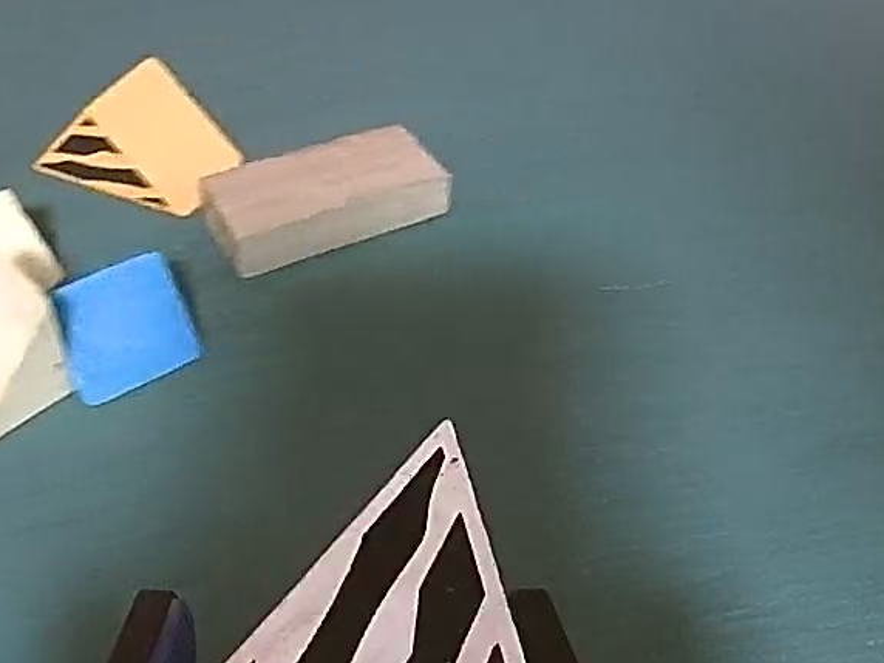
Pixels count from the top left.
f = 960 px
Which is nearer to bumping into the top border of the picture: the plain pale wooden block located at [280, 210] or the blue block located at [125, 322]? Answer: the plain pale wooden block
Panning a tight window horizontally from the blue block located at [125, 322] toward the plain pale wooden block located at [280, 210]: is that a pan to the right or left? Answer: right
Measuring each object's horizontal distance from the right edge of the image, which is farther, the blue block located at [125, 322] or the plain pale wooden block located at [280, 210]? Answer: the blue block
